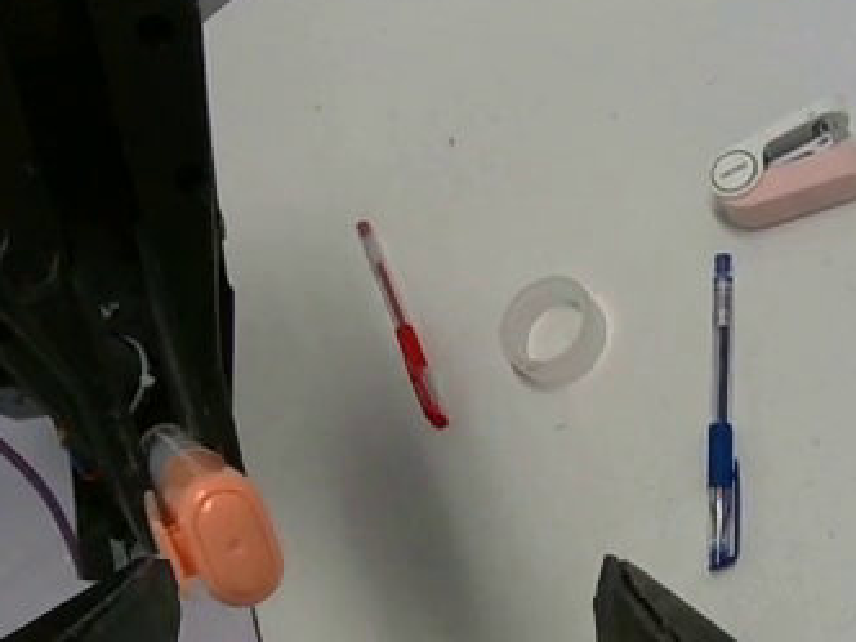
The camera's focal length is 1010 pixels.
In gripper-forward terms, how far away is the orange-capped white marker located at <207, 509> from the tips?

about 1.9 centimeters

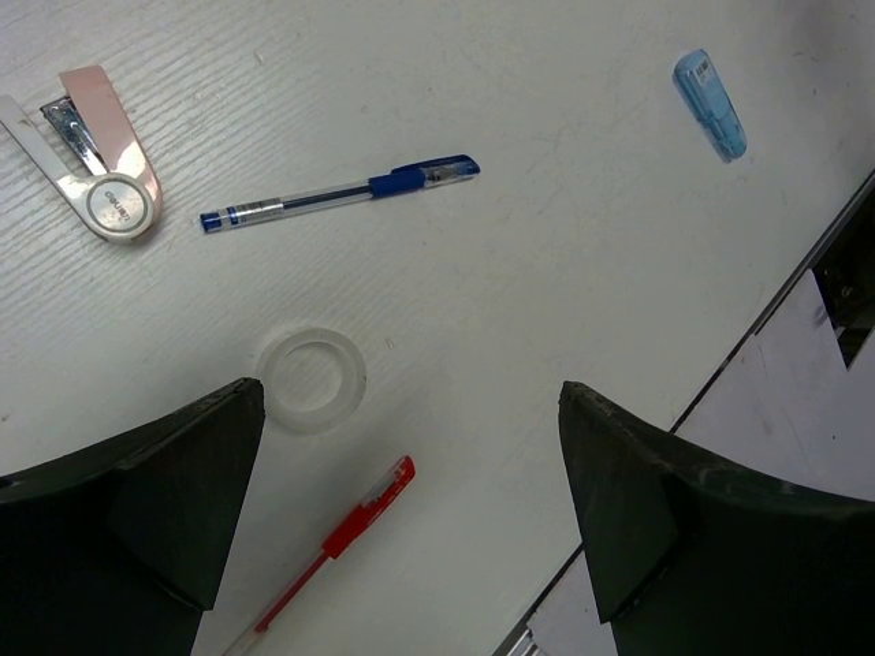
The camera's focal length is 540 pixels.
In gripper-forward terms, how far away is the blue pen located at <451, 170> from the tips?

about 17.4 centimeters

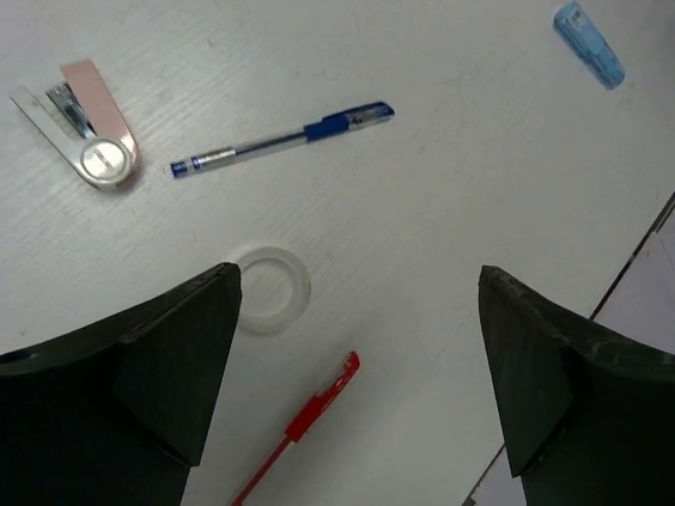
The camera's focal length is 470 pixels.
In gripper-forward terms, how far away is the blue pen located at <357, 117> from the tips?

about 17.2 centimeters

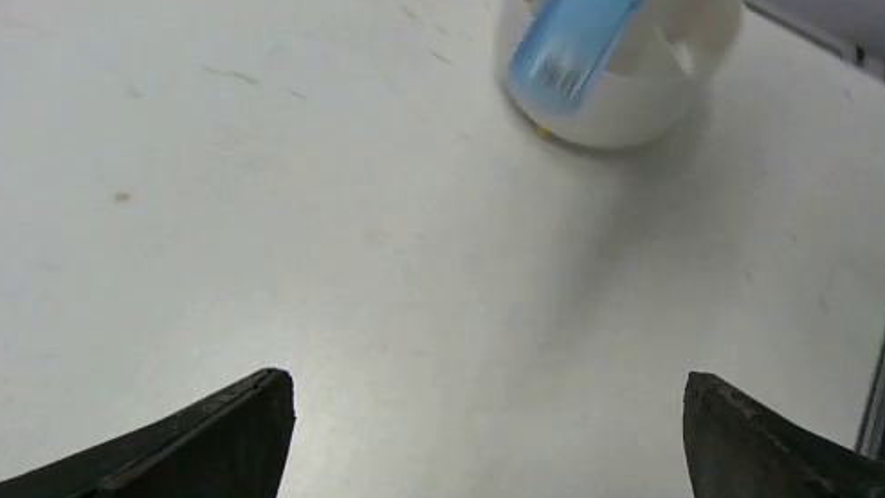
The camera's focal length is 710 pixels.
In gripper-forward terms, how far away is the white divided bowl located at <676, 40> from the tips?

about 32.9 centimeters

